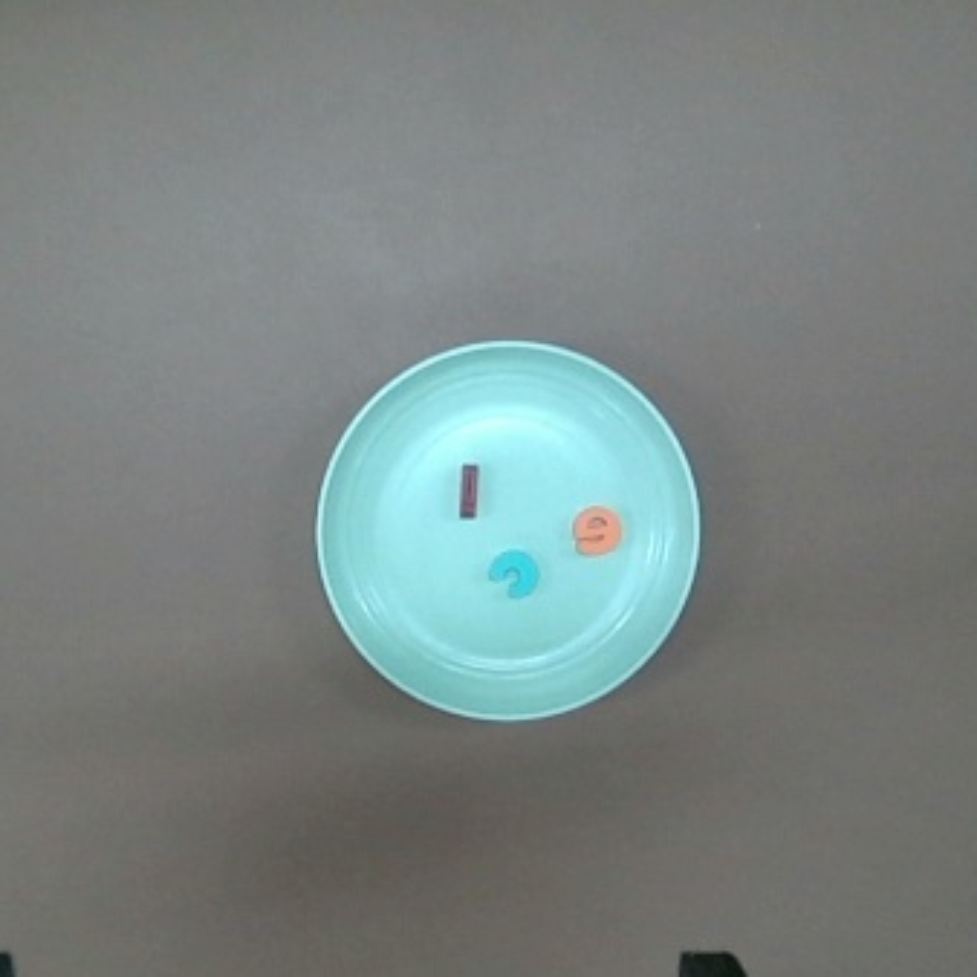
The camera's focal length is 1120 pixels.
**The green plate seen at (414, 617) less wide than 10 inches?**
Yes.

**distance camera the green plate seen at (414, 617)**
23.7 inches.

